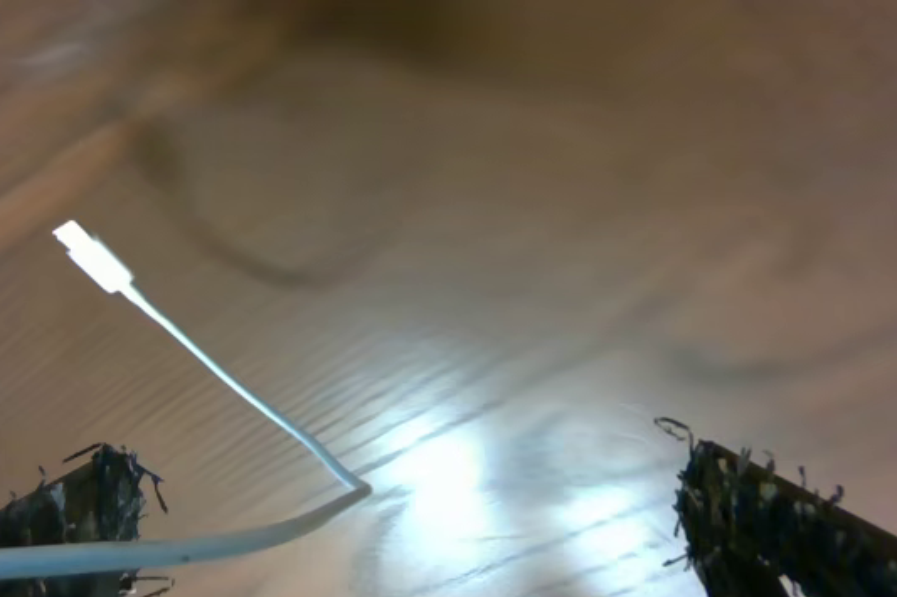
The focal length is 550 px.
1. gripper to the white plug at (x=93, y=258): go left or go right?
left
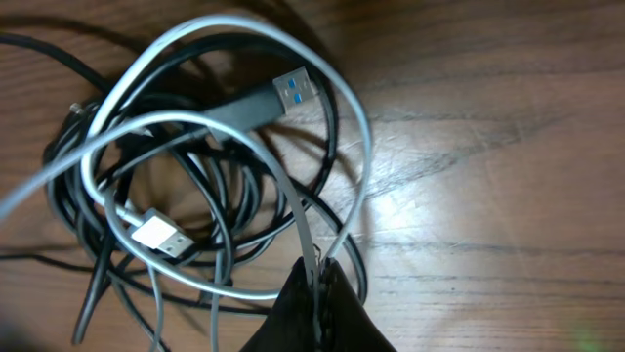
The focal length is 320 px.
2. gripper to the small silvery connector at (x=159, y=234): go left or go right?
left
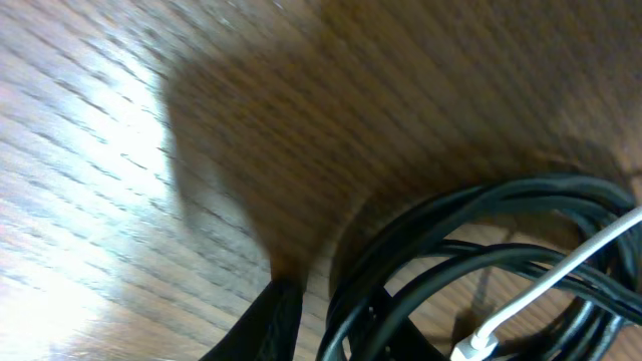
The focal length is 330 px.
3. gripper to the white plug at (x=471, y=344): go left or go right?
right
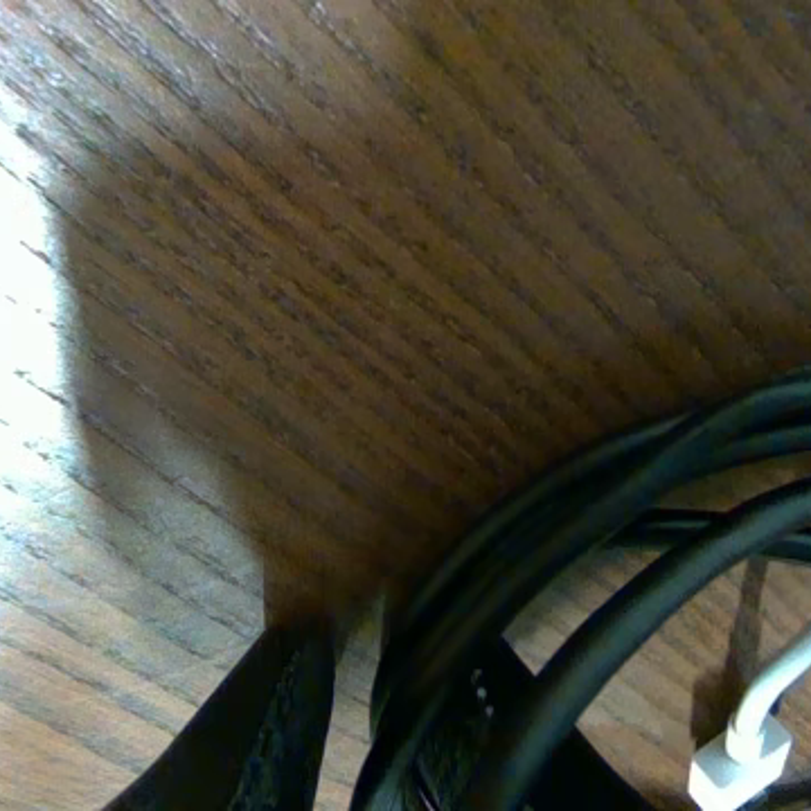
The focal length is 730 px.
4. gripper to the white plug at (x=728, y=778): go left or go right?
right
